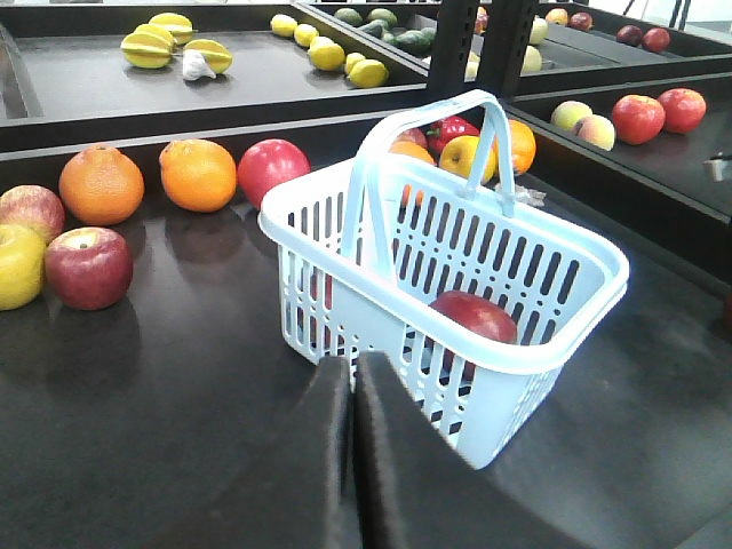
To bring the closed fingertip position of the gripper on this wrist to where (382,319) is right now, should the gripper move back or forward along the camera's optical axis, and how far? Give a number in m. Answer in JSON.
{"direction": "forward", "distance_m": 0.293}

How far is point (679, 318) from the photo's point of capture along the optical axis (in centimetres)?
64.8

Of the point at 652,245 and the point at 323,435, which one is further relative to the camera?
the point at 652,245

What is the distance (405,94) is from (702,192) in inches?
21.17

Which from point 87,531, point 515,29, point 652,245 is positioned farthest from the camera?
point 515,29

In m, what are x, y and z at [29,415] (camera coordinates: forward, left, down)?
(0.454, 0.260, 0.128)

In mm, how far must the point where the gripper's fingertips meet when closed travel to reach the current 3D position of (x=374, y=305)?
292

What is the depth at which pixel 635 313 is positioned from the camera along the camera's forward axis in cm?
64.7

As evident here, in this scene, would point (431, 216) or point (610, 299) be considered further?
point (431, 216)

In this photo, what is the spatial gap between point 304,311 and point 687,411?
36.6cm

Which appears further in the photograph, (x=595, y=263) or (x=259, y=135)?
(x=259, y=135)

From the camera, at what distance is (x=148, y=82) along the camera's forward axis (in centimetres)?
113.5

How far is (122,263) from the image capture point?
556 millimetres

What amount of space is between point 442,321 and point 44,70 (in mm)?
1109

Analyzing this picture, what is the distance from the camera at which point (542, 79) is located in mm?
1164

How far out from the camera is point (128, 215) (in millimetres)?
695

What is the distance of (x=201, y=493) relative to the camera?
0.414 metres

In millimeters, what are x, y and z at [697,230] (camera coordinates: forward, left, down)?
(742, -444, -33)

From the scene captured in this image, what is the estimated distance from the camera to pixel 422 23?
1.719 metres

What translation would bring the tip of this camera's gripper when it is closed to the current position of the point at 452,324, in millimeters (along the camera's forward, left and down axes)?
(240, -62, 14)

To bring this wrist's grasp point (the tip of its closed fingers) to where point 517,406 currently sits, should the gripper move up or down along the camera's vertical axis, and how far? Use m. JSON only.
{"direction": "down", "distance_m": 0.080}

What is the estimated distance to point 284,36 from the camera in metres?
1.519

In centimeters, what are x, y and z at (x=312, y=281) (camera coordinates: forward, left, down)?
(47.4, 3.5, 2.3)

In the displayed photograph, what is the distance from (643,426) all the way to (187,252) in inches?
19.94

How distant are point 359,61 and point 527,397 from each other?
994 millimetres

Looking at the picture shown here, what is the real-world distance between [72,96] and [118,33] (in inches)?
17.34

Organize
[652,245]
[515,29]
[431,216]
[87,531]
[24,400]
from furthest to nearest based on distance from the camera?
[515,29] → [652,245] → [431,216] → [24,400] → [87,531]
